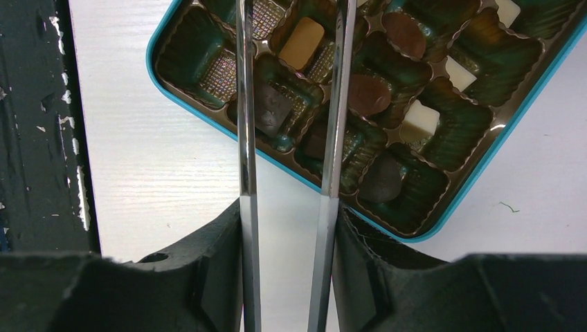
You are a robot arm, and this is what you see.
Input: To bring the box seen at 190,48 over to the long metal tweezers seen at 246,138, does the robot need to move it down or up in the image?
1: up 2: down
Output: 2: down
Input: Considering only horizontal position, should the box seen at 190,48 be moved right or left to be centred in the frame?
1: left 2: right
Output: 2: right
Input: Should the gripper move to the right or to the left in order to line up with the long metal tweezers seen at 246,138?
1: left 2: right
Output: 1: left
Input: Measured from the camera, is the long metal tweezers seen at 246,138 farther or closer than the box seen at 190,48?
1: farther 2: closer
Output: 2: closer
